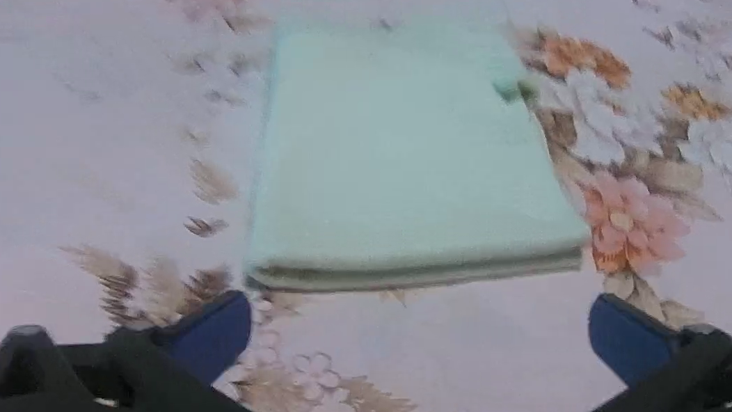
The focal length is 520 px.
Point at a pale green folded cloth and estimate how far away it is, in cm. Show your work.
Location: (408, 161)
Edges: (256, 161), (546, 148)
Span in the image = sqrt((546 - 256)**2 + (161 - 148)**2) = 290 px
Real span ~ 17.9 cm
Distance from the camera = focal length * real span / span in the image = 520 * 17.9 / 290 = 32.1 cm
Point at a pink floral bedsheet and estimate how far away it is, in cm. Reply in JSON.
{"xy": [53, 133], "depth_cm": 32.9}
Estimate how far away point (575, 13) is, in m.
0.586
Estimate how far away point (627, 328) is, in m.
0.117
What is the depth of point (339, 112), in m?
0.331
